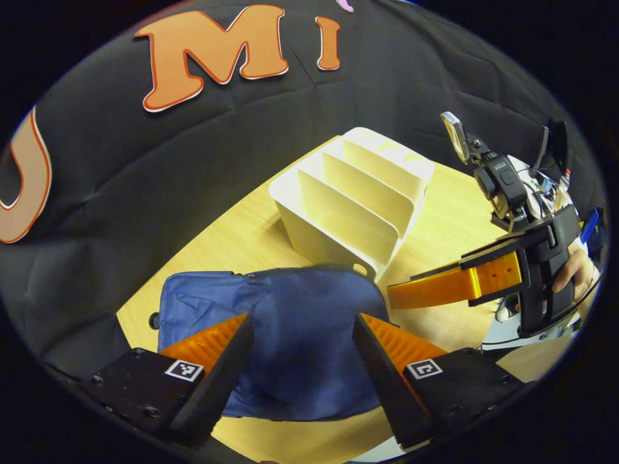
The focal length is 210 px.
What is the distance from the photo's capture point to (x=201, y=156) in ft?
1.253

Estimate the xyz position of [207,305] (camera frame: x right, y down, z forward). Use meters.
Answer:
(-0.178, 0.146, 0.309)

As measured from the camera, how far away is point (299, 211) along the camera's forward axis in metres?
0.454

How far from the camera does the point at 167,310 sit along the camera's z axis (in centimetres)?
28.4

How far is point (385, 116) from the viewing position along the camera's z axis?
0.957m

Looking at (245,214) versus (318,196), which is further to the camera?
(245,214)

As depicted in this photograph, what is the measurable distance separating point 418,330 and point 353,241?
256 millimetres

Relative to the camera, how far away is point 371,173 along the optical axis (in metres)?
0.471

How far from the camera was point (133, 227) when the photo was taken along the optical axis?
0.321m

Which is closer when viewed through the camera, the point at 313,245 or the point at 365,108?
the point at 313,245

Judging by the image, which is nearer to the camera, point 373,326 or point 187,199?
point 373,326

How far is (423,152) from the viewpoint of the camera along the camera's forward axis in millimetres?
1020

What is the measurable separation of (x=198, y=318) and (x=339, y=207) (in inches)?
13.73

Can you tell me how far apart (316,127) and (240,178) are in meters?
0.369

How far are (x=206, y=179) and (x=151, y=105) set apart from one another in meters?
0.256

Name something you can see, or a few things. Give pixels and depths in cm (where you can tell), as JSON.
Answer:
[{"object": "white bookshelf", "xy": [355, 200]}, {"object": "wooden table", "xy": [452, 212], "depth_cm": 48.5}, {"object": "blue schoolbag", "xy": [297, 335]}]

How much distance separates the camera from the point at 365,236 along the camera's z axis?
15.66 inches

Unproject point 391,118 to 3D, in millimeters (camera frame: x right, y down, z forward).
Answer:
(483, -745, 957)
